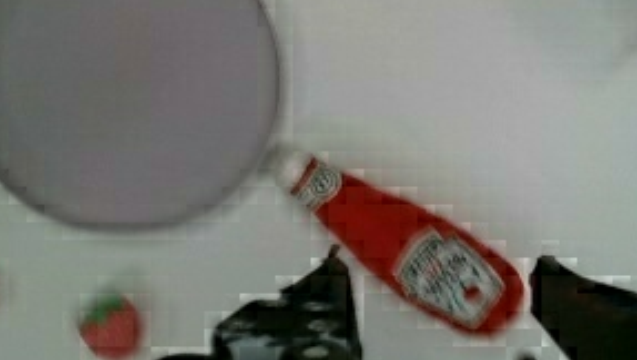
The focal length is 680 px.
The picture puts point [134, 272] at a depth of 53.8 centimeters.
The picture puts the Ketchup at [402, 245] at a depth of 50.0 centimeters.
The picture puts point [227, 132] at a depth of 51.9 centimeters.
The picture puts point [458, 314] at a depth of 49.8 centimeters.
The picture puts point [478, 305] at a depth of 49.7 centimeters.
The picture puts point [371, 181] at a depth of 52.8 centimeters.
From where the picture was taken, point [61, 307] is about 53.6 centimeters away.
